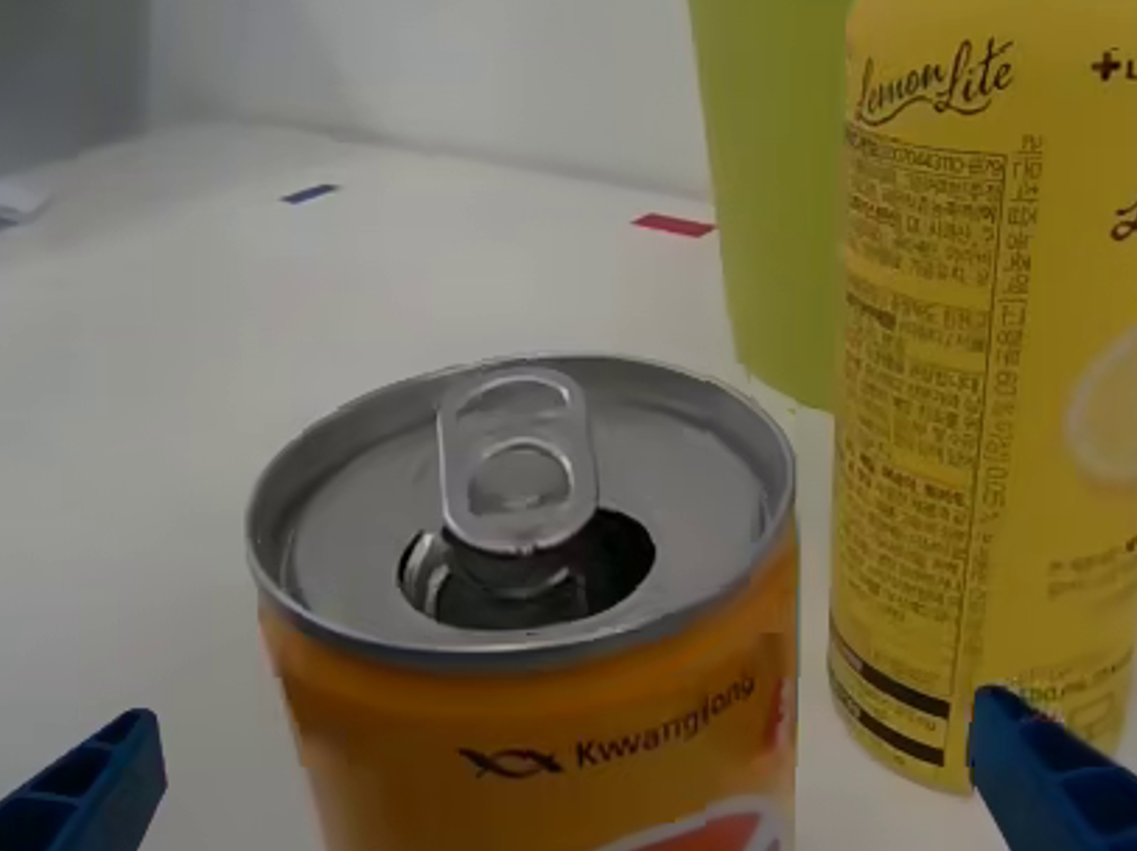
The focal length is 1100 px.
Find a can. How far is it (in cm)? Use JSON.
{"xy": [541, 698], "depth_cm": 8.5}
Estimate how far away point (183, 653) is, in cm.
29.7
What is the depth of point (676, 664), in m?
0.088
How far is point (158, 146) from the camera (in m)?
0.831
